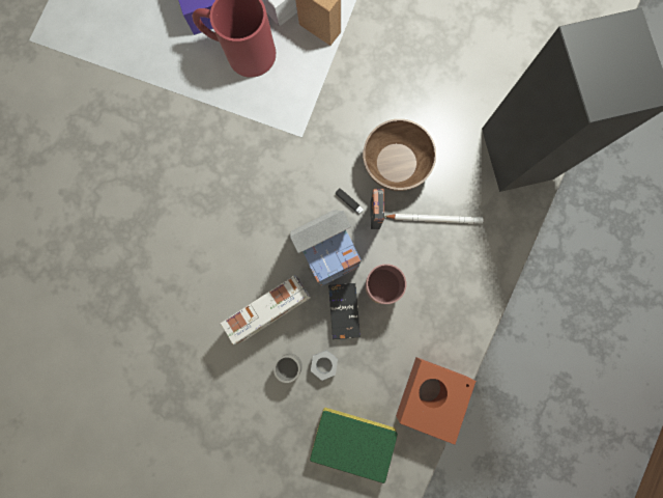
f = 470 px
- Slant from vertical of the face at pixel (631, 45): 90 deg
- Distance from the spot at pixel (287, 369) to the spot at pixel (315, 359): 1.6 inches
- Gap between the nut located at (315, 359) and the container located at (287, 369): 0.5 inches
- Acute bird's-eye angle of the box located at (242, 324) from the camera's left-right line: 33 deg
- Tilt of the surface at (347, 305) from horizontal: 0 deg
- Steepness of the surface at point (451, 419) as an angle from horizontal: 0 deg
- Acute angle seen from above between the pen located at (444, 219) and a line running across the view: 3 deg
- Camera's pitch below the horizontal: 82 deg
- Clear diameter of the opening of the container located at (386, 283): 1.8 inches
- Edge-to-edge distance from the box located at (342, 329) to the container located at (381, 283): 0.5 inches
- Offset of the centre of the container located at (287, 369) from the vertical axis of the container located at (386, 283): 6.3 inches
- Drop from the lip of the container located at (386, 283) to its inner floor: 2.0 inches
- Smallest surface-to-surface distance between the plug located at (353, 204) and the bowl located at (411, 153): 1.5 inches
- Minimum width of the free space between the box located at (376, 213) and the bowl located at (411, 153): 0.5 inches
